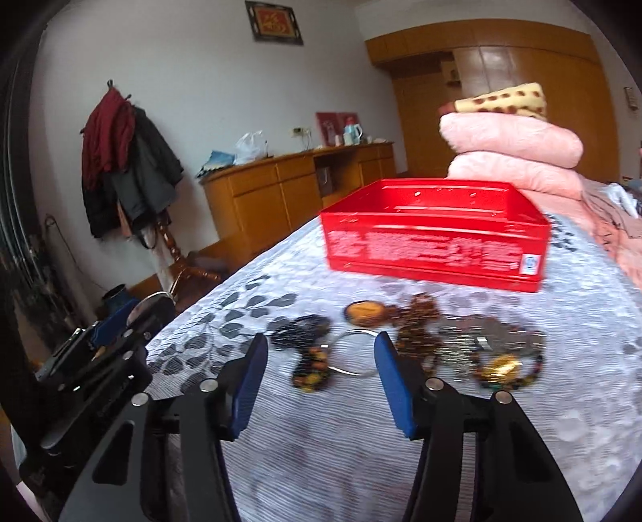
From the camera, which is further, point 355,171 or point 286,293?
point 355,171

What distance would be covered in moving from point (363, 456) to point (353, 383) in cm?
5.1

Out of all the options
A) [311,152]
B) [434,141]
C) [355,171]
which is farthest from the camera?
[434,141]

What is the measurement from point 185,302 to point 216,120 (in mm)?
1458

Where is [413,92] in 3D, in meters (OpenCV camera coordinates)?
(1.522, -2.985, 3.055)

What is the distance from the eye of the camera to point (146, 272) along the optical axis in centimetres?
148.3

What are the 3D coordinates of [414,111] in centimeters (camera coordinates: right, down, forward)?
(154.2, -269.1, 323.2)

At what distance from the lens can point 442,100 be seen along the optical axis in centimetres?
279.8

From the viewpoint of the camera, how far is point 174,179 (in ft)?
4.492

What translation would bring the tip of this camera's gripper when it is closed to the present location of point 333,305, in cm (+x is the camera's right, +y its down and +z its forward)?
(1.0, -0.7, 9.6)

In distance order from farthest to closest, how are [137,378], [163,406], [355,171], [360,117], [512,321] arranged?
[360,117], [355,171], [512,321], [137,378], [163,406]

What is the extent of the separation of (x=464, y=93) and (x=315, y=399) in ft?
12.135

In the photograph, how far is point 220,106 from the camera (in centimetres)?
159.4

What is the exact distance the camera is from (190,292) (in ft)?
4.859

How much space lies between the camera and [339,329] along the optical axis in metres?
0.193

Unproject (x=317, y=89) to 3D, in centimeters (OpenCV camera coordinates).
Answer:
(-3.7, -210.8, 225.5)

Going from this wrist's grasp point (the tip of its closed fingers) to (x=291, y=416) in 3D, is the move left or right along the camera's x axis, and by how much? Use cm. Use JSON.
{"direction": "left", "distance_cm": 1.9}

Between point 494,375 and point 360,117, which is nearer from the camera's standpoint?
point 494,375

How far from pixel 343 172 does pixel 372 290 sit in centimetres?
237.8

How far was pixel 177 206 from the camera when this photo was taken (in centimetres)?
158.1

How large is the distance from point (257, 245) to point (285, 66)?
1.980 meters

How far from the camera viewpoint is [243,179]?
1486 millimetres

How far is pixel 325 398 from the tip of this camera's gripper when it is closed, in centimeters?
4.1

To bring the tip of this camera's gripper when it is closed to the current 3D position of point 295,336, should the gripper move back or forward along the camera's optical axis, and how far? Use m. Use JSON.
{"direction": "forward", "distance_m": 0.061}

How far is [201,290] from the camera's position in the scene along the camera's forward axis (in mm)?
1469

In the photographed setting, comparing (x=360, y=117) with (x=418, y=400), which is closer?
(x=418, y=400)

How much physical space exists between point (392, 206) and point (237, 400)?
0.427 metres
